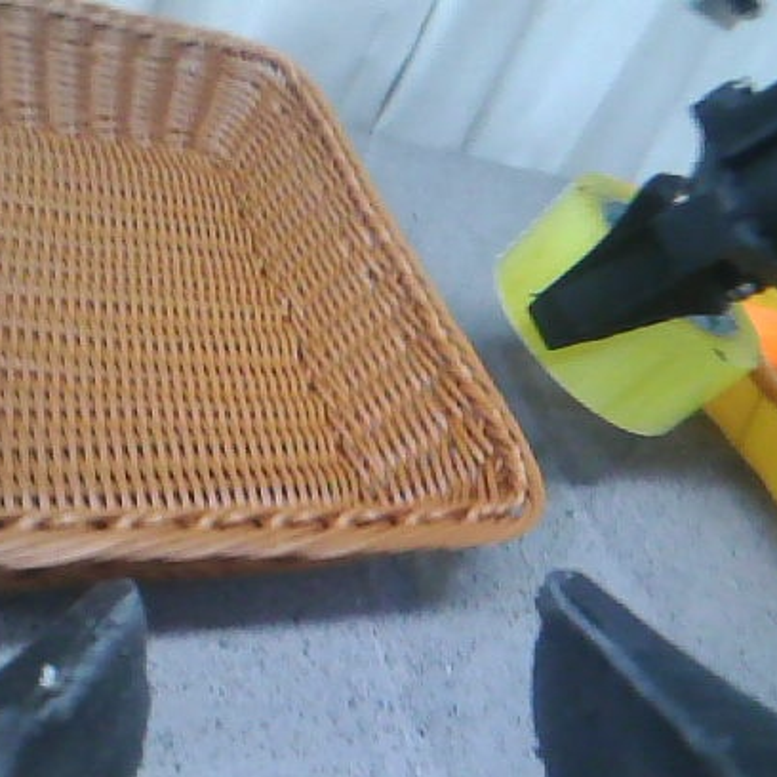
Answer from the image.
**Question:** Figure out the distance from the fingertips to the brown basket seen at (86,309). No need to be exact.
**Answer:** 12 in

